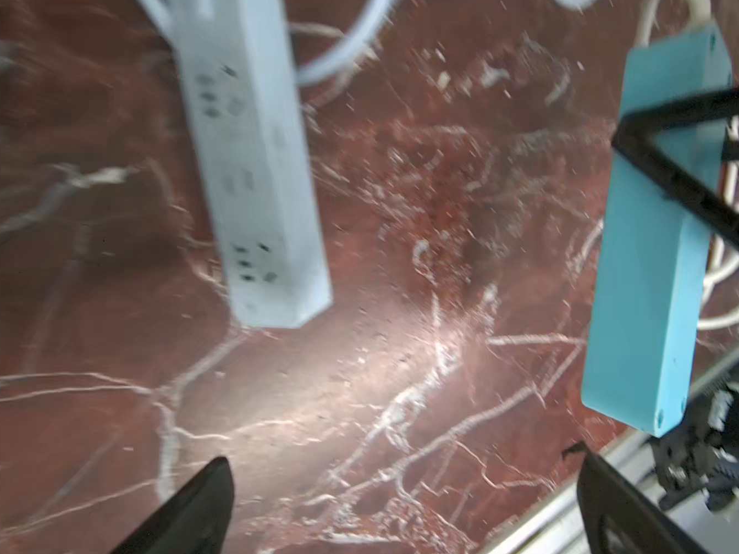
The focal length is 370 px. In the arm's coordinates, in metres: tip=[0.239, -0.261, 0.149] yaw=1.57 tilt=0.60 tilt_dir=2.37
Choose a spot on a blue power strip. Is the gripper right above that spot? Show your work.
Blue power strip: at (656, 241)
Where the gripper would land: (305, 342)
Gap right in the image ~ 0.119 m
Gap up in the image ~ 0.055 m
Image right, in the arm's axes = (cos(yaw), sin(yaw)) = (cos(1.57), sin(1.57)) = (0.001, 1.000)
Image up, in the arm's axes = (-sin(yaw), cos(yaw)) = (-1.000, 0.001)
Move = gap right * image right + gap up * image up = 0.119 * (0.001, 1.000) + 0.055 * (-1.000, 0.001) = (-0.055, 0.119) m
New position = tip + move = (0.239, -0.261) + (-0.055, 0.119) = (0.184, -0.142) m
Distance to move = sqrt((-0.055)**2 + 0.119**2) = 0.131 m
Lined up (within 0.02 m)? 0.131 >= 0.02, so no
